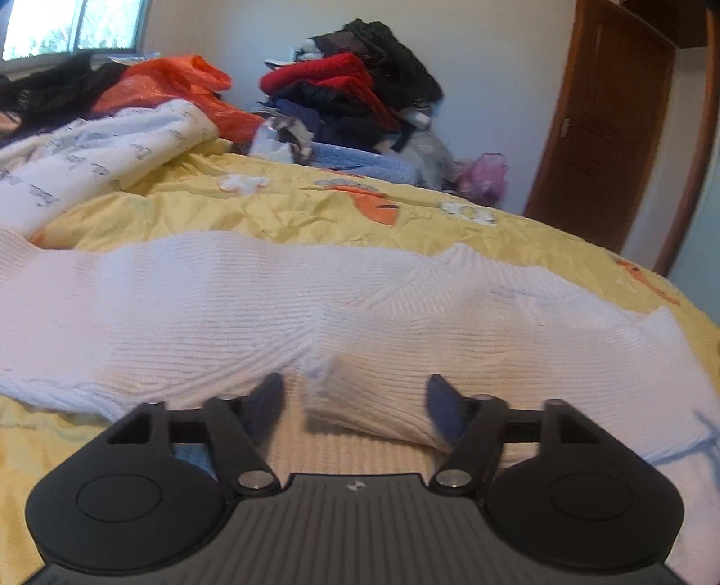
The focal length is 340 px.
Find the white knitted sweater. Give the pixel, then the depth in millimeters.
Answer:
(315, 306), 203 millimeters

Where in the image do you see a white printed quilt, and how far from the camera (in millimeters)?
(90, 167), 248 millimeters

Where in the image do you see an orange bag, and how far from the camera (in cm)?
[170,85], 56.9 cm

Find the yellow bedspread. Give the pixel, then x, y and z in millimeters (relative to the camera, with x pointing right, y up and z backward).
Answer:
[315,211], at (-41, 94, -348)

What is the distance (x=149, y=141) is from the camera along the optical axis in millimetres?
322

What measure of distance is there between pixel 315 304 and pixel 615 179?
8.299 feet

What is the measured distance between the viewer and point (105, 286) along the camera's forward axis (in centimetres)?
17.6

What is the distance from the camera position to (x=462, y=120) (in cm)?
184.3

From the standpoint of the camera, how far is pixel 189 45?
1723 mm

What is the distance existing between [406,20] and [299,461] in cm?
233.0

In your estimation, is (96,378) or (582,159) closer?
(96,378)

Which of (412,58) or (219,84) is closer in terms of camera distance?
(219,84)

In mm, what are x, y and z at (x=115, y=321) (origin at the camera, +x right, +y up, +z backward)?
(-132, -12, -152)

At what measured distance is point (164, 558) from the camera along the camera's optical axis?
0.034 m

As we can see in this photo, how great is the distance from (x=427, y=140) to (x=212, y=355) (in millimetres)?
1722

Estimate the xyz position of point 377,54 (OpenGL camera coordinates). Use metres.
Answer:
(0.111, 1.200, -1.326)

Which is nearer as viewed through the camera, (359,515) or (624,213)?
(359,515)

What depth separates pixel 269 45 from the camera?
1739 mm

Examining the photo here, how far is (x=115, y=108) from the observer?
1.653ft

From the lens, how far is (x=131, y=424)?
0.075 metres

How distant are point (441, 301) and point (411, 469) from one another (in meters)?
0.137
